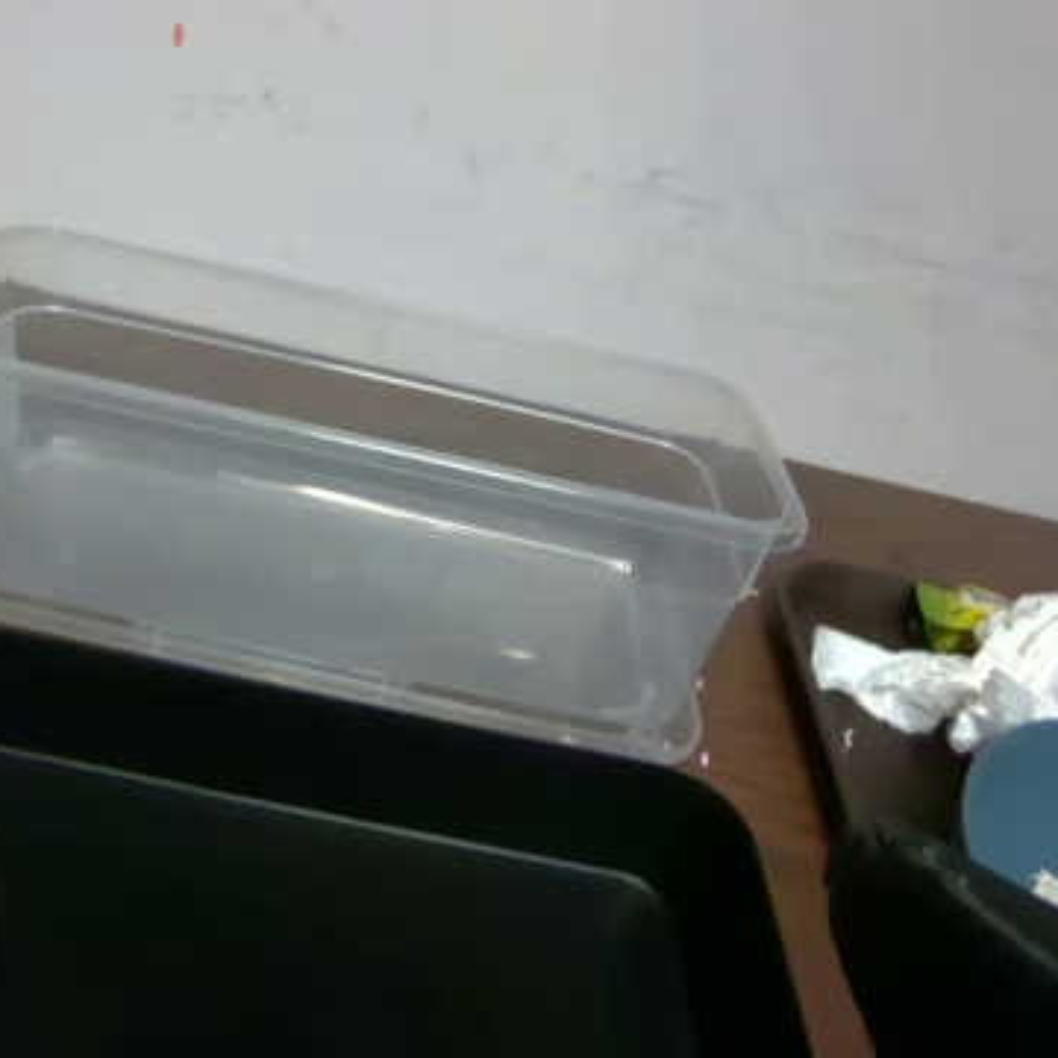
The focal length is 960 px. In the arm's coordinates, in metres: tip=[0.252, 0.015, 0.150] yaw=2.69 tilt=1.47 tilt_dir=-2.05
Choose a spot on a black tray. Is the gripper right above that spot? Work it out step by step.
Black tray: pixel (318, 877)
Going straight down, the gripper lands: below the picture
Gap right in the picture: about 0.007 m
Gap up in the picture: about 0.121 m
Picture right, in the arm's axes = (cos(yaw), sin(yaw)) = (cos(2.69), sin(2.69)) = (-0.900, 0.436)
Picture up, in the arm's axes = (-sin(yaw), cos(yaw)) = (-0.436, -0.900)
Move = gap right * picture right + gap up * picture up = 0.007 * (-0.900, 0.436) + 0.121 * (-0.436, -0.900) = (-0.059, -0.106) m
New position = tip + move = (0.252, 0.015) + (-0.059, -0.106) = (0.193, -0.091) m
Length of the move = sqrt((-0.059)^2 + (-0.106)^2) = 0.121 m
Lined up (within 0.02 m)? 0.121 >= 0.02, so no
